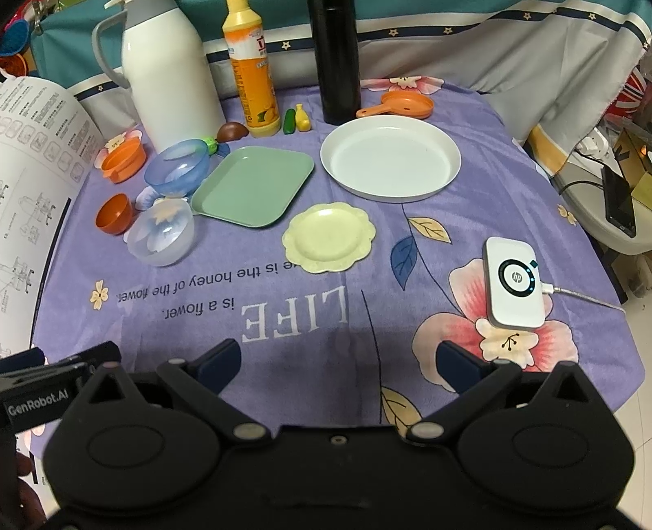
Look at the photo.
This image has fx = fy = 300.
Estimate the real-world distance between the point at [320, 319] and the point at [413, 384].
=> 10.2 cm
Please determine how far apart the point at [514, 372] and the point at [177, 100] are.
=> 51.5 cm
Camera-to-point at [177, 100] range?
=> 37.1 cm
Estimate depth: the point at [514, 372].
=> 7.5 cm
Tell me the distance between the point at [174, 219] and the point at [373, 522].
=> 41.6 cm
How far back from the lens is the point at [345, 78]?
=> 38.9 cm
